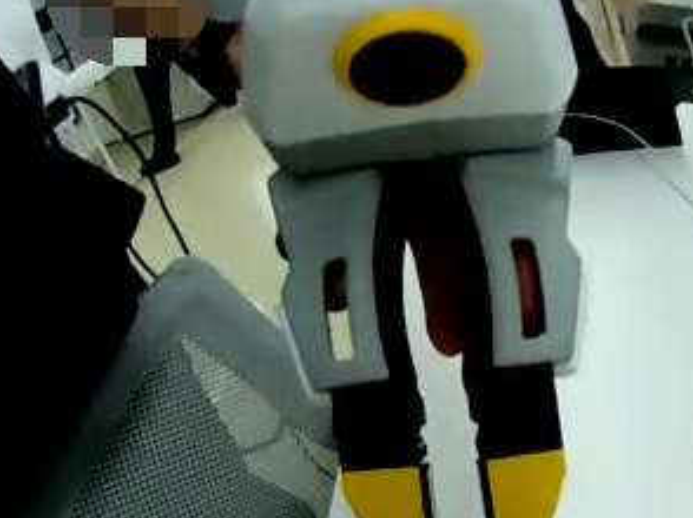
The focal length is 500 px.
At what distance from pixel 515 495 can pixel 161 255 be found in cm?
214.6

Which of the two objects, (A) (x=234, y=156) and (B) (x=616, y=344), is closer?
(B) (x=616, y=344)

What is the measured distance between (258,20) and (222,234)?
81.04 inches

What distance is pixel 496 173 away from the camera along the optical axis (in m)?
0.12

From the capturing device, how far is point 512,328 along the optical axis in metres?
0.12

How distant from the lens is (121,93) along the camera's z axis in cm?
298.2

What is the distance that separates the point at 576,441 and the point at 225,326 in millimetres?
242

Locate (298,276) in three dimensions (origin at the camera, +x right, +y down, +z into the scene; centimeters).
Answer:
(-1.3, 0.4, 13.2)

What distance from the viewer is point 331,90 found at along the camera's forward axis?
0.322ft

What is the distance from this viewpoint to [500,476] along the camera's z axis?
106 millimetres

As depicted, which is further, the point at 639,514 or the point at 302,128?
the point at 639,514

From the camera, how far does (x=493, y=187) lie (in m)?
0.12

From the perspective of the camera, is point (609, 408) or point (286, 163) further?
point (609, 408)

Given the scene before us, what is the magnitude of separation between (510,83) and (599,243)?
0.38 metres

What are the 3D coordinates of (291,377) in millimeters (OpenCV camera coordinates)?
(-40, 81, 338)

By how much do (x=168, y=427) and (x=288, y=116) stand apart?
0.23 m

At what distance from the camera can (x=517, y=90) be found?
9.5 cm

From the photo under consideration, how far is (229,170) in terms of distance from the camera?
2549mm

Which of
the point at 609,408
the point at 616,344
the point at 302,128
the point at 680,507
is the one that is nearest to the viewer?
the point at 302,128

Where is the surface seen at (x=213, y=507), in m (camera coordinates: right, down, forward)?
(-0.092, 0.148, 0.277)

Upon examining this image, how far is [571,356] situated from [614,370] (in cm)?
25.1

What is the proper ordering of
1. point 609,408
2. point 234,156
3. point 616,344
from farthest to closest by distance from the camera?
1. point 234,156
2. point 616,344
3. point 609,408

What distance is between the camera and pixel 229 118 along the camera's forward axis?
10.515ft
